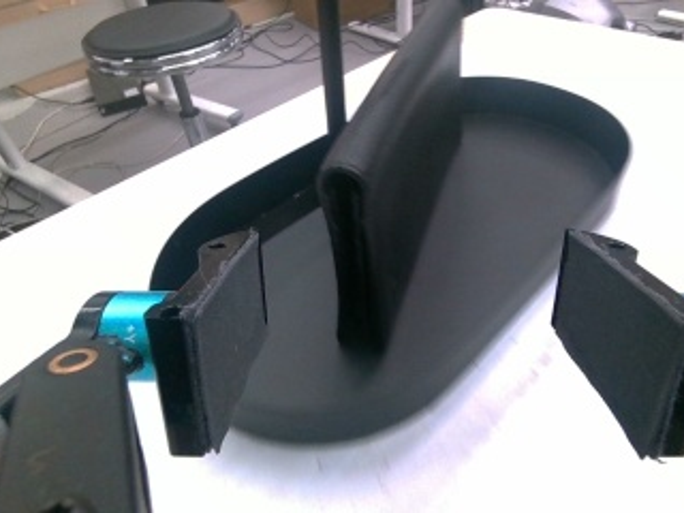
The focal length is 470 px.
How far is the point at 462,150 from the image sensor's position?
1.045 ft

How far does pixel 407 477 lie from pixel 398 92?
147 mm

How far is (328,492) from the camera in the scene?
0.550 feet

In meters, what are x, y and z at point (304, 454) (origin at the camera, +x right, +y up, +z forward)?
(-0.014, -0.076, 0.179)

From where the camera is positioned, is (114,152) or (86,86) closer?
(114,152)

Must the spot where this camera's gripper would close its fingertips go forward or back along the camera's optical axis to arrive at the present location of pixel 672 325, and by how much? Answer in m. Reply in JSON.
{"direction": "back", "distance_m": 0.046}

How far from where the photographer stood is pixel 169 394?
74 mm

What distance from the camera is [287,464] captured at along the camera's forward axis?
0.177m

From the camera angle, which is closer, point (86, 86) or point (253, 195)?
point (253, 195)

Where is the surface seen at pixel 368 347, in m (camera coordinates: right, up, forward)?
(0.012, -0.040, 0.206)

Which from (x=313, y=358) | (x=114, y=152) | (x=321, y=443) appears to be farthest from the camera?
(x=114, y=152)

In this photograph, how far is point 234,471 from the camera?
17.8 centimetres

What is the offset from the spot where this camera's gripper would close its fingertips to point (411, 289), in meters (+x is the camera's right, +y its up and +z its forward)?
(0.019, -0.009, 0.121)

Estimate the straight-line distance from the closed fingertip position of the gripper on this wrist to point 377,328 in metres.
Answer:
0.086

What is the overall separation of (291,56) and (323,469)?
2224 mm

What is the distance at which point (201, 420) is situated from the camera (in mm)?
76

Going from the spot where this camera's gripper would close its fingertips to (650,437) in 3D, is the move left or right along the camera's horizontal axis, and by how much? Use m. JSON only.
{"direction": "right", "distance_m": 0.033}

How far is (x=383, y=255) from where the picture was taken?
17.9cm

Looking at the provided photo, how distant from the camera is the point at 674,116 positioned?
330 mm

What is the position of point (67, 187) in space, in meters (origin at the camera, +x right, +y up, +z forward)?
(-0.797, 0.202, 1.393)

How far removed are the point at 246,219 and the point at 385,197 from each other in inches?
4.96

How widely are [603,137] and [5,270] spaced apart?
0.369m

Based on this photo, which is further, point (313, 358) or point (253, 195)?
point (253, 195)

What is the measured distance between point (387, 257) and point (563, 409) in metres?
0.093

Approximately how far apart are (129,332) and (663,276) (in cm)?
24.4

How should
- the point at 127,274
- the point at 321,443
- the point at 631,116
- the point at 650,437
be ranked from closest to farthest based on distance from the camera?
the point at 650,437 → the point at 321,443 → the point at 127,274 → the point at 631,116

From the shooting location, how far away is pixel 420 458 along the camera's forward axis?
173mm
